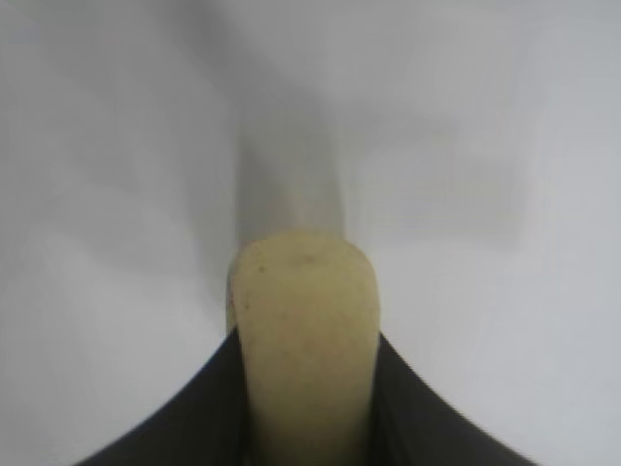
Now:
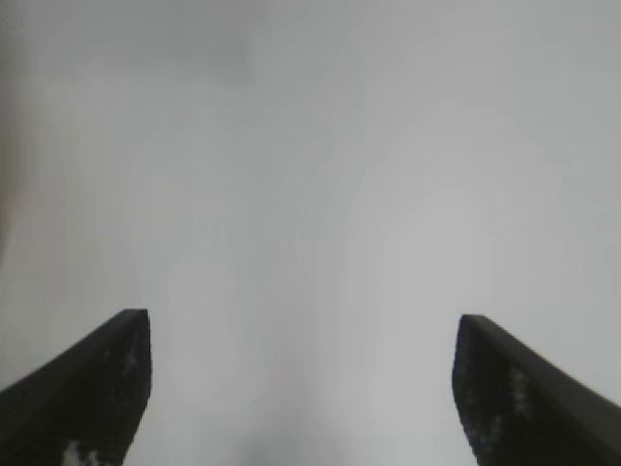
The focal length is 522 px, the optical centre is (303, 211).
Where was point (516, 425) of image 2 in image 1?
on the gripper
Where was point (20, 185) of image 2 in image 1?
out of view
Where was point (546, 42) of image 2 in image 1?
out of view
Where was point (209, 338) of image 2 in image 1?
out of view
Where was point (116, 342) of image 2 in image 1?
on the gripper
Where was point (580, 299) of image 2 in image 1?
out of view
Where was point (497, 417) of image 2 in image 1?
on the gripper
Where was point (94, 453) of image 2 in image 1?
on the gripper
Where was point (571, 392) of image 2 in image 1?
on the gripper
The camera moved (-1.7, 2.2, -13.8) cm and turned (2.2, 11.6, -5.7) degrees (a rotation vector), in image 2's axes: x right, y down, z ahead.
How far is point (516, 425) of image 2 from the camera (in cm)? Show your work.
Match in image 1: it moves with the camera, so can't triangulate
Depth by eye: about 9.3 cm
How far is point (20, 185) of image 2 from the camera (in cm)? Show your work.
Match in image 1: out of view, so can't triangulate
Depth by eye: about 27.6 cm
